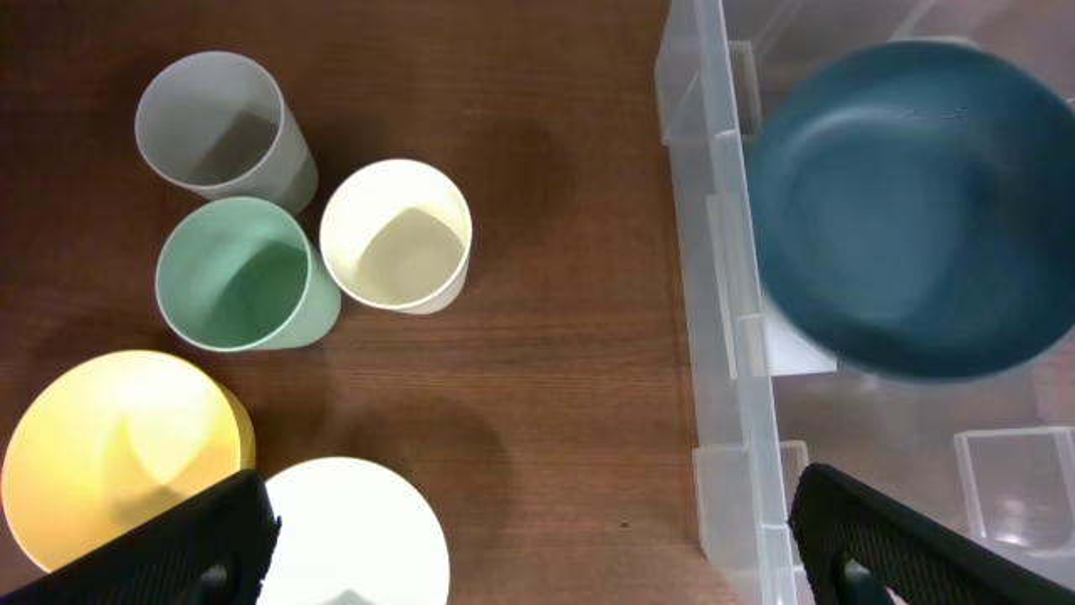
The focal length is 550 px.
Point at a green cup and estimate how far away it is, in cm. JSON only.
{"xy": [247, 293], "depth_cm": 33.4}
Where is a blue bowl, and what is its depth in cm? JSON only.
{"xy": [912, 158], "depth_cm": 37.8}
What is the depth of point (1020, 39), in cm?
37.6
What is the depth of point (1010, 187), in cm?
34.6
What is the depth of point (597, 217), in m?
0.370
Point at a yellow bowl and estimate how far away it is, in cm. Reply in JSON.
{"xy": [131, 436], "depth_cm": 32.6}
